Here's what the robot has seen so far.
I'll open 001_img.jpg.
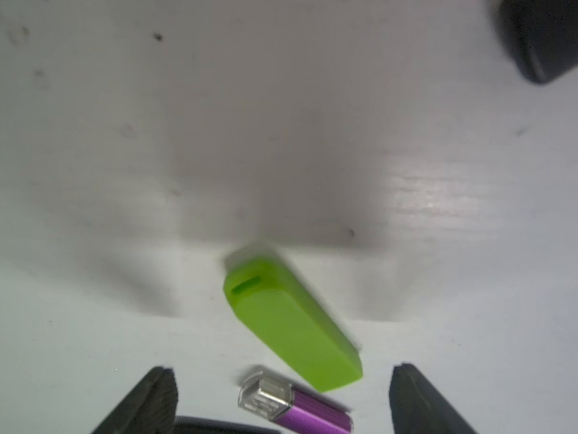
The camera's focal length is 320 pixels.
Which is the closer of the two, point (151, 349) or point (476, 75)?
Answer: point (476, 75)
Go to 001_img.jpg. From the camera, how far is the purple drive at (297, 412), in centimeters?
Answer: 12.9
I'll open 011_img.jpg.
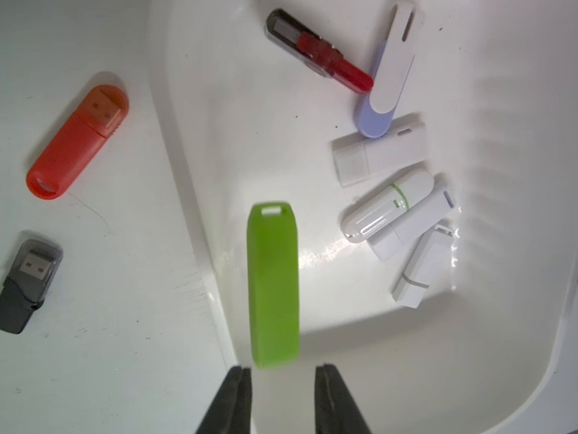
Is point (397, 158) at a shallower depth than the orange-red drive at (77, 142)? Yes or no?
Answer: no
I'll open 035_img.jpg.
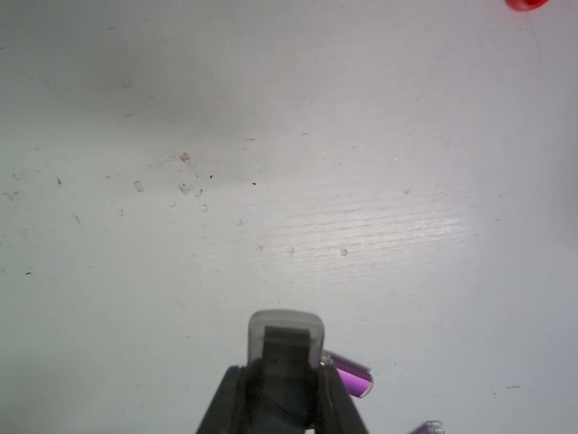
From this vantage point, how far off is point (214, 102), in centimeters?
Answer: 14.3
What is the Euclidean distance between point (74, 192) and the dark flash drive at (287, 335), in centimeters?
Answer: 13.4
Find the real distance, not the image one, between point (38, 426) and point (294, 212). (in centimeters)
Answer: 22.0
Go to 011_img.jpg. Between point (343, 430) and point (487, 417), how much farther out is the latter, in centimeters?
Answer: 12.5
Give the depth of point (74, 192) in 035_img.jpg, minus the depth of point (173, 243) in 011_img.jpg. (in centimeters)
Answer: -2.8
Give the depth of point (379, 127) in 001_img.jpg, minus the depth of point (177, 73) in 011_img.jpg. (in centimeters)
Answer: -7.9
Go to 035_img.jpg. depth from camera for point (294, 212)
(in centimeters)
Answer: 16.8
